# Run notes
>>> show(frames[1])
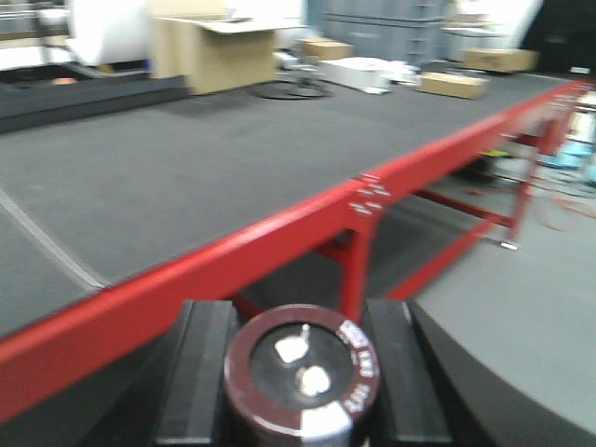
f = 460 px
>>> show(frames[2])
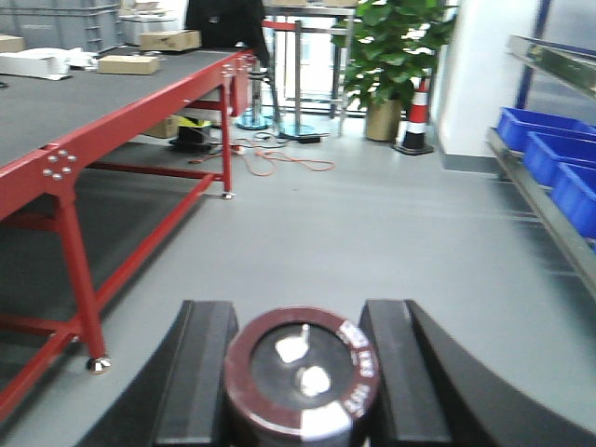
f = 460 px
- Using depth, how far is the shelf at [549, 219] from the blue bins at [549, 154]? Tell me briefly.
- Approximately 1.0 feet.
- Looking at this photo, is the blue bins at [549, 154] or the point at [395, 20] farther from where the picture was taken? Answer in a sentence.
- The point at [395, 20], it's more distant.
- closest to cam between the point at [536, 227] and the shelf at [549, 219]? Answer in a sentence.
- It looks like the shelf at [549, 219] is nearer.
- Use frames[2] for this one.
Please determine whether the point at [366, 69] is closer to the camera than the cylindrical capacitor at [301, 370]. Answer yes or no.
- No.
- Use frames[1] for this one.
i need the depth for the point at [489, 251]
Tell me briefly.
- Roughly 7.4 feet.
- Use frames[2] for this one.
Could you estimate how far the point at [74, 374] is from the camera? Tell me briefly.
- Maybe 4.9 feet.
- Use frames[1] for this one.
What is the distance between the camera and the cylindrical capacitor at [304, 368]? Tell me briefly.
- About 0.3 feet from the camera.
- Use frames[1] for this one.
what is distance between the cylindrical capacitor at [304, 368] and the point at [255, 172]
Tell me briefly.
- Looks like 3.2 feet.
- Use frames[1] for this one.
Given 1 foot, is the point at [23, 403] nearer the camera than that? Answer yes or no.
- No.
